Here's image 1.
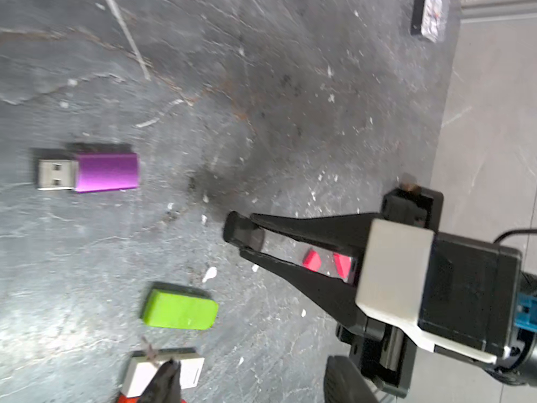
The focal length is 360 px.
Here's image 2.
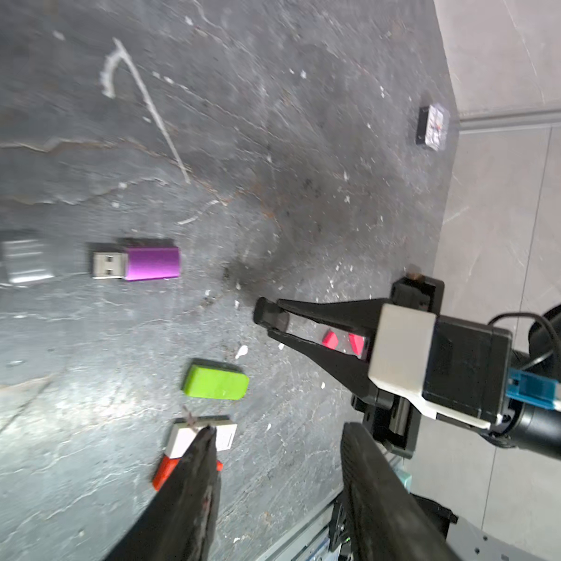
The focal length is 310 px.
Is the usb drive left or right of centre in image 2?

left

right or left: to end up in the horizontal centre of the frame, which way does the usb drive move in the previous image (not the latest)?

right

